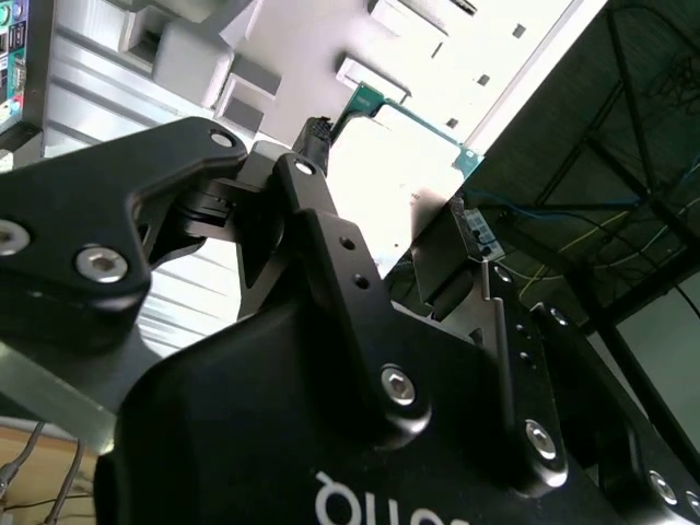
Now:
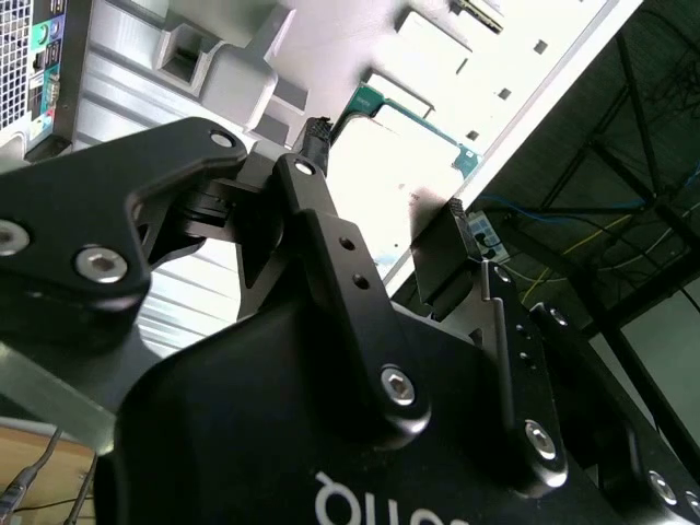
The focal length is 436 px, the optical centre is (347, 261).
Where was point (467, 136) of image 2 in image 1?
[447, 124]
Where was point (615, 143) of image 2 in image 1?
[610, 140]
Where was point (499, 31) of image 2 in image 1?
[473, 12]
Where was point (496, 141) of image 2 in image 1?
[476, 129]
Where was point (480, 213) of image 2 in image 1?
[475, 211]
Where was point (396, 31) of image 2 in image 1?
[369, 13]
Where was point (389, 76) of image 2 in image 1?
[365, 61]
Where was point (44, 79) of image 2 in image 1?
[8, 62]
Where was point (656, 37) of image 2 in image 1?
[651, 32]
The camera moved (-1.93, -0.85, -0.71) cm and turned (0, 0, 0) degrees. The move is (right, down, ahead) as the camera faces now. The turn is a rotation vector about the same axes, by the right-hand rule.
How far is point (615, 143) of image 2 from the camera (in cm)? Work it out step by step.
Match in image 1: (610, 140)
Lens distortion: small
With the camera's turn undone = (610, 140) rotated by (0, 0, 0) degrees = (610, 140)
Shift in x = 610 - 615 = -5 px, too small to triangulate
Estimated depth ≈ 122.7 cm
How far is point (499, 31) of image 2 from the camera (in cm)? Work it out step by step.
Match in image 1: (473, 12)
Lens distortion: small
With the camera's turn undone = (473, 12) rotated by (0, 0, 0) degrees = (473, 12)
Shift in x = 473 - 499 = -26 px
Pixels from centre = 473 - 347 = 126 px
Depth = (focal length × move right - pixels from centre × move ahead) / shift = (436 × (-1.93) - 126 × (-0.71)) / (-26) = (-841.48 - (-89.46)) / (-26) = -752.02 / (-26) = 28.9 cm
